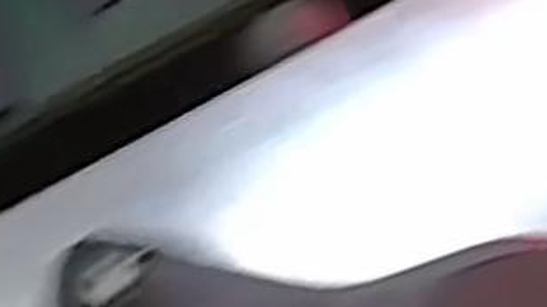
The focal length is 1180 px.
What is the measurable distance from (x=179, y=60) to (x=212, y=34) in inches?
0.66

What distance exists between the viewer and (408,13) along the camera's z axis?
455 millimetres

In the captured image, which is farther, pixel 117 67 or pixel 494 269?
pixel 117 67

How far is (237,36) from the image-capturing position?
463mm

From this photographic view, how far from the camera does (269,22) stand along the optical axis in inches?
18.27

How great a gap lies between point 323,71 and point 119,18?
0.082 metres

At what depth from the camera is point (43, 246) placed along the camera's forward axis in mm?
454

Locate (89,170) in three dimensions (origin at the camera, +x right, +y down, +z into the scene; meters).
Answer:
(-0.072, 0.007, 0.462)

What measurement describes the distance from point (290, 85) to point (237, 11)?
0.036m

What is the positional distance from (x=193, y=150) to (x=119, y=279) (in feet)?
0.348

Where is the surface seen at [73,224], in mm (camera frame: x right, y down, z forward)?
(-77, 27, 456)

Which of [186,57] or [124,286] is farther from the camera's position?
[186,57]

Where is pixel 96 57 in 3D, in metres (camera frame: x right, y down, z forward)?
(-0.068, -0.037, 0.452)

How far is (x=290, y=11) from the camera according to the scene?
0.464m

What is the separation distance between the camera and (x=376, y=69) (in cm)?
45.0

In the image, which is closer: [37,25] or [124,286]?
[124,286]

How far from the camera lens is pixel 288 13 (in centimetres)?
46.4

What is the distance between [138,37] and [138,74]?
0.014m

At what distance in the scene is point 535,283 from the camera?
390mm

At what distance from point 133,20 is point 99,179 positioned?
2.48 inches

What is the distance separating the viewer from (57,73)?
451 millimetres
